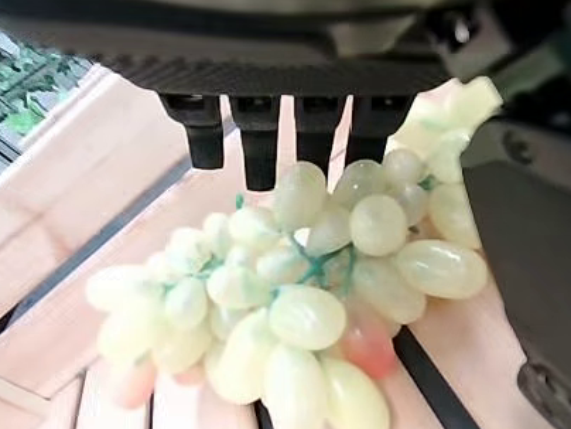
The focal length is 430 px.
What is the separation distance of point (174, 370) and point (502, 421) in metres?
0.11

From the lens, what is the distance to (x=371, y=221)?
0.13 meters

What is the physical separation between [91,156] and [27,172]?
0.04 meters

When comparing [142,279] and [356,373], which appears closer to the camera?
[356,373]

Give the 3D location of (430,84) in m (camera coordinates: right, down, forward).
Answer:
(0.023, -0.021, 0.069)

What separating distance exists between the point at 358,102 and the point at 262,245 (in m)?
0.06

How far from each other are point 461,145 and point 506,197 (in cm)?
8.3

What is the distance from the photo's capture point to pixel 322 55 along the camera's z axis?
0.192 ft

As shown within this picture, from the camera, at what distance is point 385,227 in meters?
0.13

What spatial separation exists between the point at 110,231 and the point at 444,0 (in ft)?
0.88

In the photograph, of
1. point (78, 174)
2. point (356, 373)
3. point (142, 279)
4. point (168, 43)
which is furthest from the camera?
point (78, 174)

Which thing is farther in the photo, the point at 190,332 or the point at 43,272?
the point at 43,272

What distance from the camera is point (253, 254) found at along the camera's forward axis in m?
0.15

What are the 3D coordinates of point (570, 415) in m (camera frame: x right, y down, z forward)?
(0.056, 0.040, 0.084)

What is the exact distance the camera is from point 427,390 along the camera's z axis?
5.25 inches

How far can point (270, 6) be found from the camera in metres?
0.05

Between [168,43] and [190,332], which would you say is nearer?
[168,43]

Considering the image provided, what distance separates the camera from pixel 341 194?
13.3 cm

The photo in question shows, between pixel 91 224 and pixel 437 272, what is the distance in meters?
0.22

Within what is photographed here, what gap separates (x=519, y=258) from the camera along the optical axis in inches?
2.85

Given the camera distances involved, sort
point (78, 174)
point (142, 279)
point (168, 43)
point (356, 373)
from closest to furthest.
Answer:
1. point (168, 43)
2. point (356, 373)
3. point (142, 279)
4. point (78, 174)

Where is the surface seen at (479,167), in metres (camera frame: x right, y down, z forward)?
(0.032, -0.008, 0.070)

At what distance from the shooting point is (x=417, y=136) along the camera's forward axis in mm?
163
